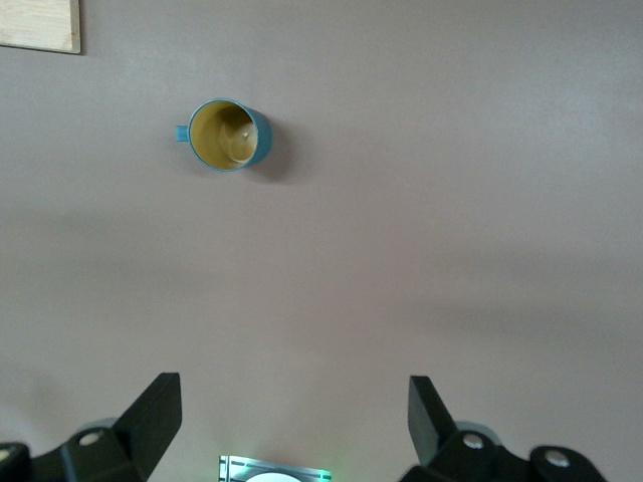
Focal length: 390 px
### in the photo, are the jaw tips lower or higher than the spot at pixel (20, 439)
higher

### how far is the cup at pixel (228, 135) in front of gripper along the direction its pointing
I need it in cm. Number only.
39.4

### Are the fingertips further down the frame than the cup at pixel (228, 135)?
yes

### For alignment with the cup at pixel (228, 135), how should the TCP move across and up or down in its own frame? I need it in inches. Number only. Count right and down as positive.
[-4.6, -6.4]

